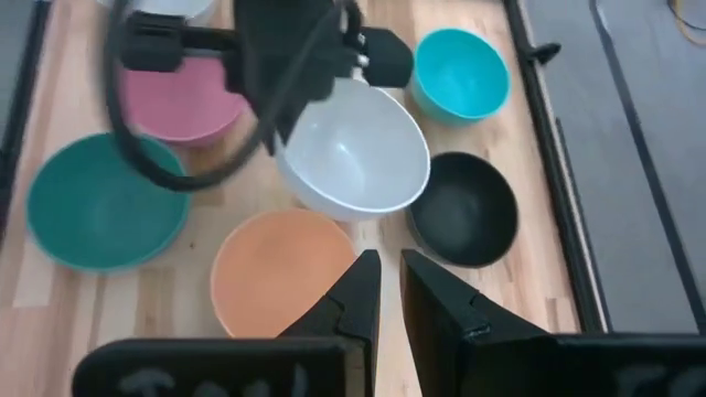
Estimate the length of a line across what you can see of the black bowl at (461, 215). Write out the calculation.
Real size ≈ 14.1 cm
Edge pixels: (443, 259), (490, 164)
Apparent size = sqrt((490 - 443)^2 + (259 - 164)^2) = 106 px
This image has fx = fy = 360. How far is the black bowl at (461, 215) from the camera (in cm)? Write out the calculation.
Distance from the camera = focal length * real size / apparent size = 360 * 14.1 / 106 = 47.9 cm
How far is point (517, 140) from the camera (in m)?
0.587
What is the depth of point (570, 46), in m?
1.990
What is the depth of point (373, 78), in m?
0.249
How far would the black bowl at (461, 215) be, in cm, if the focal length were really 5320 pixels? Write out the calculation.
Distance from the camera = focal length * real size / apparent size = 5320 * 14.1 / 106 = 707.7 cm
